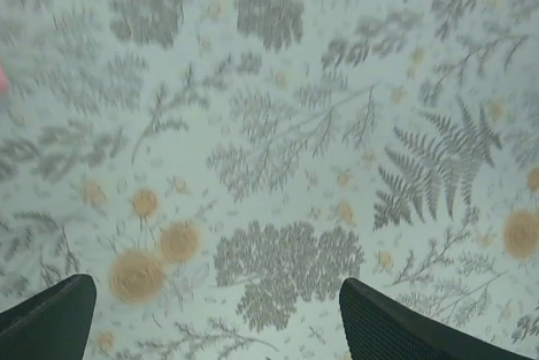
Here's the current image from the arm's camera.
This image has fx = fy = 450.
Prompt: Lateral shift needed to align the end effector with the floral cloth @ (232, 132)? Answer in a sentence.
Response: It comes to 1.2 centimetres right.

Prompt: I need the approach-axis distance from the fingertips to the floral cloth. Tell me briefly.
Response: Roughly 19.9 centimetres.

